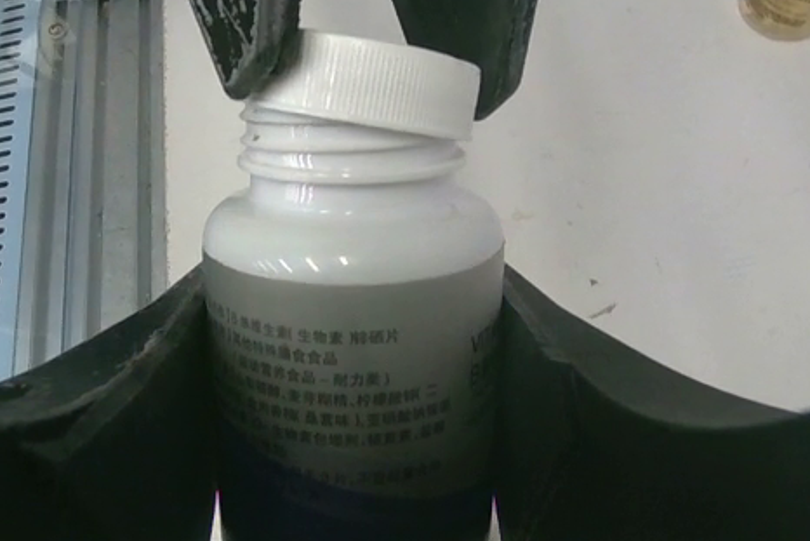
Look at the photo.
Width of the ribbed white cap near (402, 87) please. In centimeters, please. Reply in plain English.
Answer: The width across the ribbed white cap near (402, 87) works out to 1.2 cm.
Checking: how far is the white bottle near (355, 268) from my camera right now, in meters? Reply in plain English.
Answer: The estimated depth of the white bottle near (355, 268) from the camera is 0.096 m.
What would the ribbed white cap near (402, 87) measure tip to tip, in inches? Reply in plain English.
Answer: In real life, the ribbed white cap near (402, 87) is about 1.2 in long.
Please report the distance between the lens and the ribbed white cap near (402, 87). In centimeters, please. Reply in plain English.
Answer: The ribbed white cap near (402, 87) sits 9.6 cm from the camera.
